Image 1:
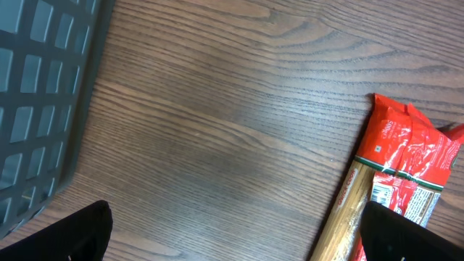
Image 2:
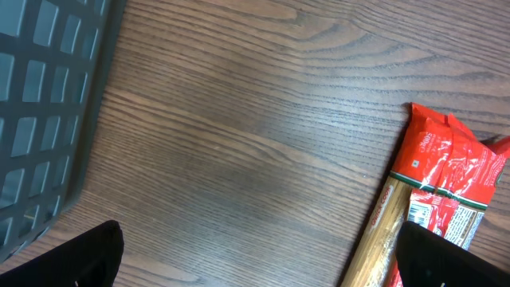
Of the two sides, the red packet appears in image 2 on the right.
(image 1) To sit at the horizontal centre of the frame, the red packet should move left.
